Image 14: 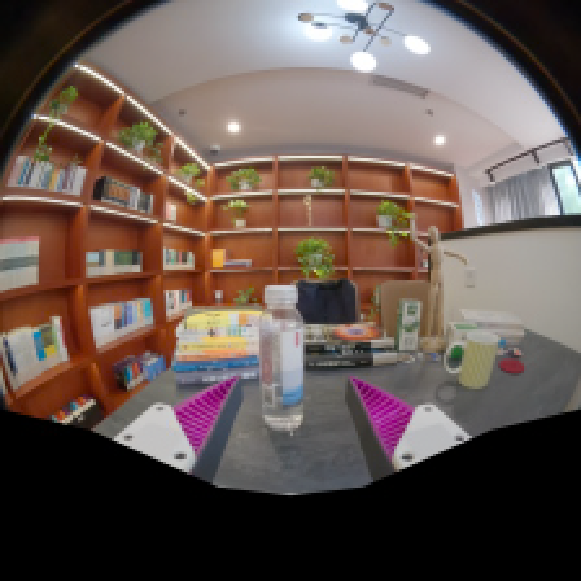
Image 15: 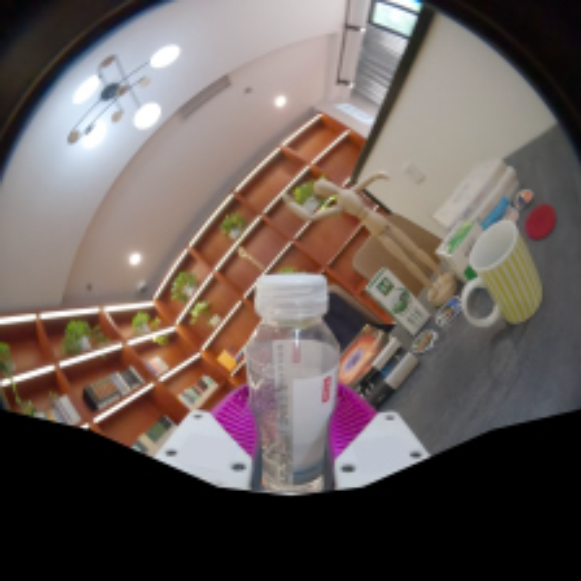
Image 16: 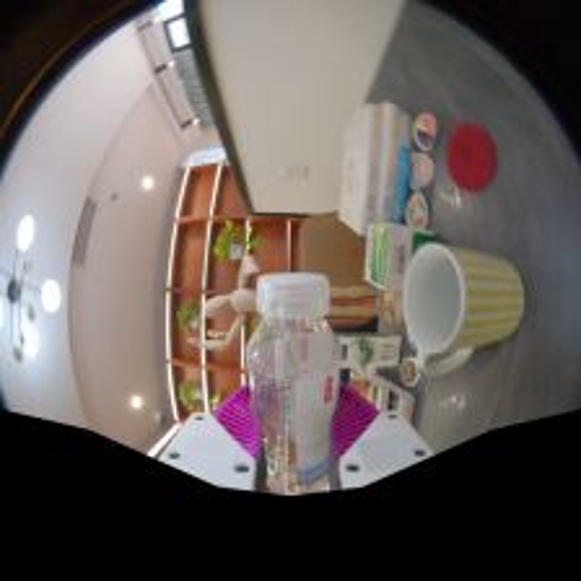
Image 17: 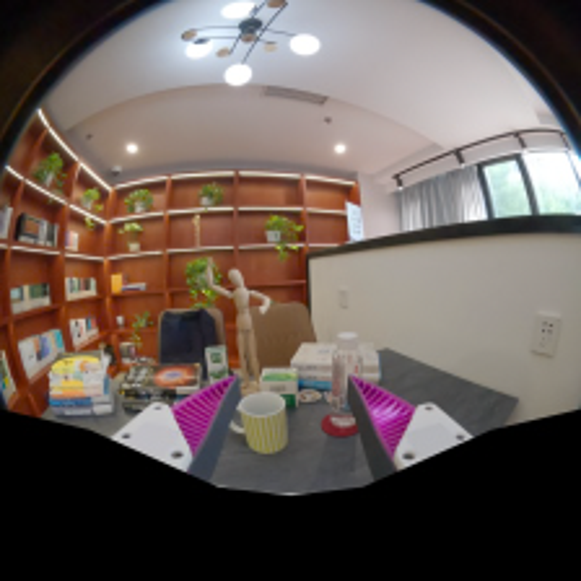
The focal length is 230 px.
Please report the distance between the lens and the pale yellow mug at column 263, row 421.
31.5 cm
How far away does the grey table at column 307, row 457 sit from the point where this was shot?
31.0 cm
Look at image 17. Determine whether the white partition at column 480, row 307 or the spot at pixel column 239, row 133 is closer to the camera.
the white partition at column 480, row 307
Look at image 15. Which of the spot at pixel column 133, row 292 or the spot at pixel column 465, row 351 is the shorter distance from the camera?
the spot at pixel column 465, row 351
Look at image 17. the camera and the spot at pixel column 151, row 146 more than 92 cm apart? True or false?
true
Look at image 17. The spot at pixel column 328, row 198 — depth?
282.9 cm
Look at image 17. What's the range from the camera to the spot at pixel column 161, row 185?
219.6 cm
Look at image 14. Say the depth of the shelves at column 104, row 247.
123.6 cm
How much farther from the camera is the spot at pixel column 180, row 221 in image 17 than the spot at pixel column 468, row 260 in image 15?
203.2 cm
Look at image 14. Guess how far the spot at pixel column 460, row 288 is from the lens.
101.5 cm
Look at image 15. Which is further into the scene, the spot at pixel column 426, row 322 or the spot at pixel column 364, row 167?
the spot at pixel column 364, row 167
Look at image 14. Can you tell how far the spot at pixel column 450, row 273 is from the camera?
112.4 cm
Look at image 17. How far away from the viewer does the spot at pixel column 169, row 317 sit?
105.7 cm
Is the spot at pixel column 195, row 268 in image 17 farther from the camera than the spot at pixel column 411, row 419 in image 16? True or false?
true
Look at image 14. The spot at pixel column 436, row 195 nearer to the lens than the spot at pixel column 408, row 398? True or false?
false
